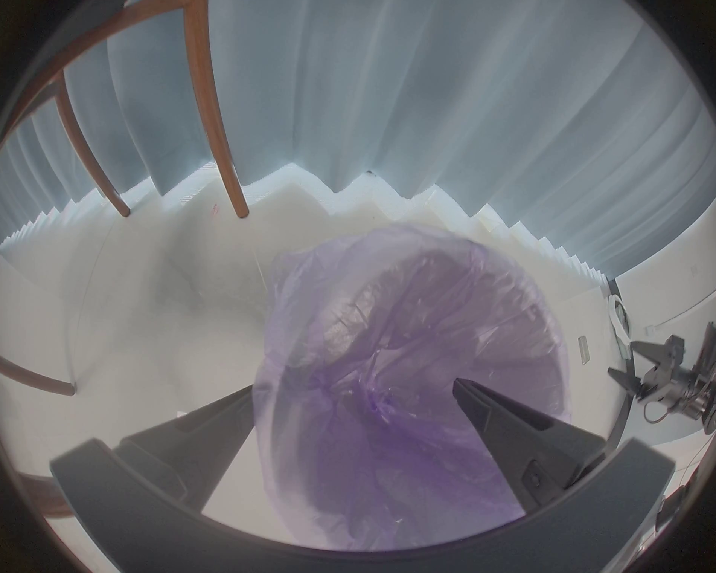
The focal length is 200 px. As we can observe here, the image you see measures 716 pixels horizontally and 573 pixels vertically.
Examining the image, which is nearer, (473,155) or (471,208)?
(473,155)

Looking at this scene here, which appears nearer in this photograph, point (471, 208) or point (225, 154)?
point (225, 154)

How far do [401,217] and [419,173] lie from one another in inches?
4.73

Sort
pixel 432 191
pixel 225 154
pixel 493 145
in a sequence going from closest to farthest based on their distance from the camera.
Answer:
pixel 225 154
pixel 493 145
pixel 432 191

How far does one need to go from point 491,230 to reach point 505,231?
0.089 meters

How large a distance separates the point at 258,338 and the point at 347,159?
363mm

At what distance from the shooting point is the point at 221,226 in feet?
1.107

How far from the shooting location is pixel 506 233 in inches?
23.22

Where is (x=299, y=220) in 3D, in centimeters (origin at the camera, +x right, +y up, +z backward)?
(-12.3, 13.8, -38.7)

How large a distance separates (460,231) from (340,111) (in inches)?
17.17

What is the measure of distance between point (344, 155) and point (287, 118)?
0.155 m

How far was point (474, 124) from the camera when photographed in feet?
1.044

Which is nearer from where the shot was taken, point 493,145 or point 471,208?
point 493,145

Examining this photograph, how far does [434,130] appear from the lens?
285 millimetres

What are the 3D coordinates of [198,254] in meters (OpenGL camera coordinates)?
(-0.302, 0.060, -0.304)

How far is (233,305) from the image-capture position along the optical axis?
29.0 cm

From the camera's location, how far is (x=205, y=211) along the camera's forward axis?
1.116ft

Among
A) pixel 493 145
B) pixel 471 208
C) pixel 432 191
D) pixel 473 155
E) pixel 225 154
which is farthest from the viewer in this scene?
pixel 432 191

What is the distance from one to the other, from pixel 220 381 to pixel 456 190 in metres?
0.673

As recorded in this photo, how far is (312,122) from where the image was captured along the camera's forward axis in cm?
30.0

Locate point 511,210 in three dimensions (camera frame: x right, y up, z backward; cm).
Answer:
(49.8, 24.7, -50.6)

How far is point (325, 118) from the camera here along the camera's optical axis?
0.275 metres

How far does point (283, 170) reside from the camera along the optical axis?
429 millimetres
